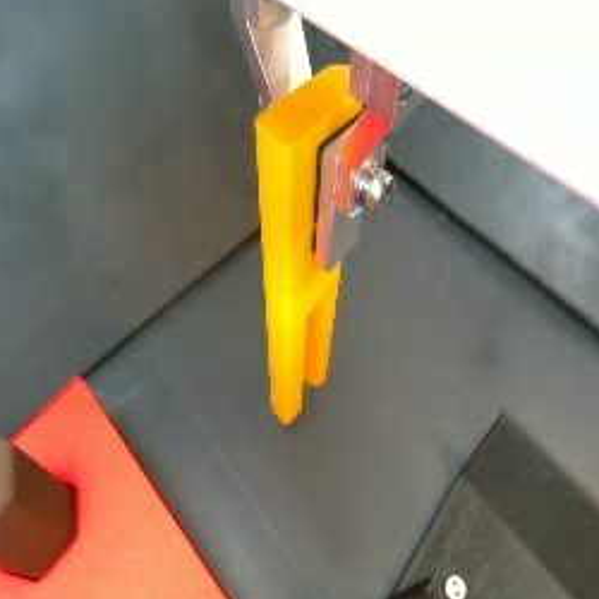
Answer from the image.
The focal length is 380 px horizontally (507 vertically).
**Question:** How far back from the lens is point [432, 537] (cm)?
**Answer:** Measured from the camera, point [432, 537] is 21.9 cm away.

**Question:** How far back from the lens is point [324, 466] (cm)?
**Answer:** Measured from the camera, point [324, 466] is 24.1 cm away.

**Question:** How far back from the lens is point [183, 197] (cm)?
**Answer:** Measured from the camera, point [183, 197] is 28.3 cm away.

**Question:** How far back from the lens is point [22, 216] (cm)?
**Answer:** Measured from the camera, point [22, 216] is 22.9 cm away.

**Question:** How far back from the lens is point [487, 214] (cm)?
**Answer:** Measured from the camera, point [487, 214] is 32.2 cm away.

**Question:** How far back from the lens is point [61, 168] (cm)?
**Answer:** Measured from the camera, point [61, 168] is 23.8 cm away.

